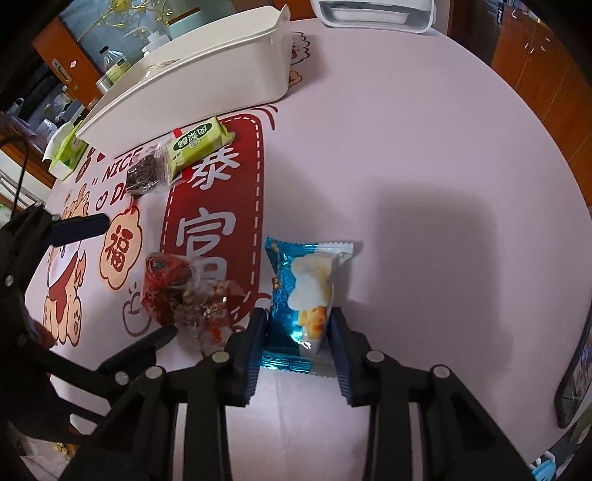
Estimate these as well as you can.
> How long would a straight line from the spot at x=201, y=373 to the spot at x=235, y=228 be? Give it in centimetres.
11.1 cm
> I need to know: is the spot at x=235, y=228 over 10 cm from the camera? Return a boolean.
true
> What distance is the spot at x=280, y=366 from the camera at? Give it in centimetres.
10.7 cm
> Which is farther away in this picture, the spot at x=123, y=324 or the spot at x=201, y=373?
the spot at x=123, y=324
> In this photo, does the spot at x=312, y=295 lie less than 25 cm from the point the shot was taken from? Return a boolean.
true
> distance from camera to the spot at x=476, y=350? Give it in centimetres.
10.3 cm
